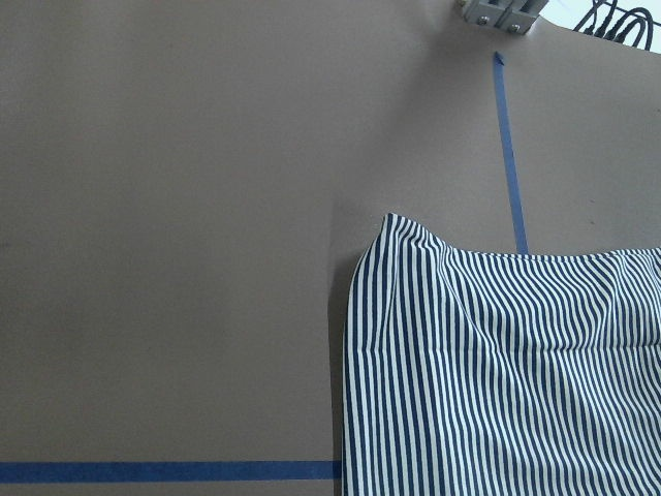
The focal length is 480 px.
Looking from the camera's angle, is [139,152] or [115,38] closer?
[139,152]

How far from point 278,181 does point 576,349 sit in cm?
24.7

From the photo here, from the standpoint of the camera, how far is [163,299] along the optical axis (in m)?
0.290

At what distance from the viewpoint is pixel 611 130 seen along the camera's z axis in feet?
1.467

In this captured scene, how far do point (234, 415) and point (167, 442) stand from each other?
3.8 cm

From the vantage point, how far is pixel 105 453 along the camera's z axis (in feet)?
0.836

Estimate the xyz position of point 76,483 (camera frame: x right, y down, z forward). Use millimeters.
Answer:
(-131, 120, 247)

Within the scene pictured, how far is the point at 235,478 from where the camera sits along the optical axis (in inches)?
10.50

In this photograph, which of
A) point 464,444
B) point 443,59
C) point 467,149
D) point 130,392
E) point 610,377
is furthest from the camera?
point 443,59

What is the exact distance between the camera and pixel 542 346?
1.117 feet

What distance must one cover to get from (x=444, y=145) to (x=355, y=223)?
110 millimetres

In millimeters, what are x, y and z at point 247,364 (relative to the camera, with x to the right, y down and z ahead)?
(-50, 68, 290)

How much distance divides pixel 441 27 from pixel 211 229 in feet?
0.940

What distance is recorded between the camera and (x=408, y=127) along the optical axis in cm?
38.6

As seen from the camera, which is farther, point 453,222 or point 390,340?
point 453,222

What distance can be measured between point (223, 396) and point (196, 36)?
262 mm

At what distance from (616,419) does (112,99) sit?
1.355 ft

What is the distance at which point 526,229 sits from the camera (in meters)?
0.382

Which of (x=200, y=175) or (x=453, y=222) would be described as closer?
(x=200, y=175)

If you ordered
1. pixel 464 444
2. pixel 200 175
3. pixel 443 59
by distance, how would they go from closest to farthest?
pixel 464 444 → pixel 200 175 → pixel 443 59

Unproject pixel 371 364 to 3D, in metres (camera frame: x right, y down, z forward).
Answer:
(0.025, 0.071, 0.303)

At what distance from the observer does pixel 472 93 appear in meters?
0.417

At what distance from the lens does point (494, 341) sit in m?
0.332
